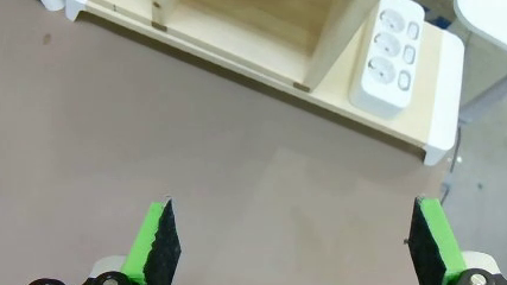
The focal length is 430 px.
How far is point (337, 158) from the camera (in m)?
0.56
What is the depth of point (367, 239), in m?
0.52
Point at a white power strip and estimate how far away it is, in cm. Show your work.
Pixel: (384, 76)
Endpoints: (361, 47), (416, 62)
Apparent size = sqrt((416 - 361)**2 + (62 - 47)**2) = 57 px
Real size ~ 7.5 cm
Distance = focal length * real size / apparent size = 430 * 7.5 / 57 = 56.6 cm
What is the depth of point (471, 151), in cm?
168.0
